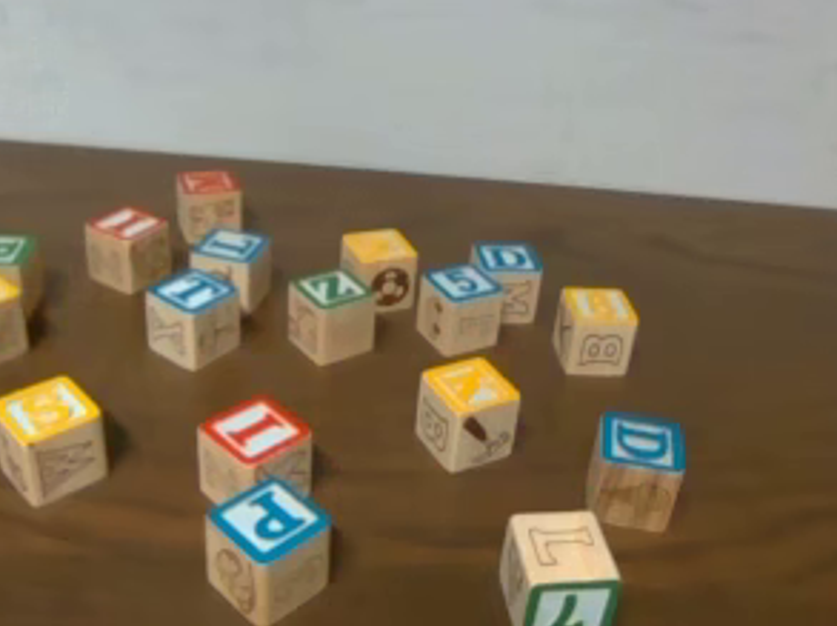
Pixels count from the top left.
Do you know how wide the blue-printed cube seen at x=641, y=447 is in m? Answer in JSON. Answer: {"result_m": 0.035}
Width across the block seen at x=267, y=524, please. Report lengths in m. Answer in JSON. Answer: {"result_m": 0.041}
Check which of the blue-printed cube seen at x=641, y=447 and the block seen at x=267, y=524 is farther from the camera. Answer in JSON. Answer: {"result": "blue-printed cube"}
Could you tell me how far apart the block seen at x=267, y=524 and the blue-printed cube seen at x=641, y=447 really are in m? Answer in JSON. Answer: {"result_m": 0.141}
